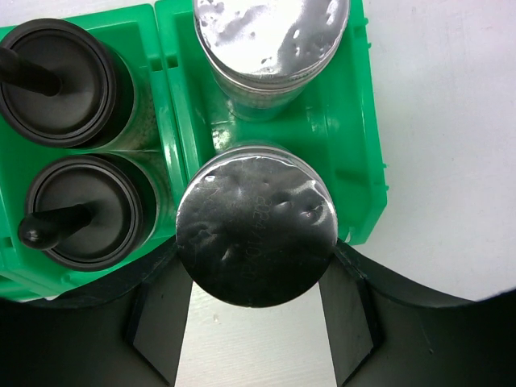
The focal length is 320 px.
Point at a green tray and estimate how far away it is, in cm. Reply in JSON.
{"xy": [328, 128], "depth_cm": 26.0}
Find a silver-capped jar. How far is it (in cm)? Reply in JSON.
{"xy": [266, 47], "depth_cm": 11.3}
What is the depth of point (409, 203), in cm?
27.7
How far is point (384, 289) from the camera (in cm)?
7.6
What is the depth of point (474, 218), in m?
0.280
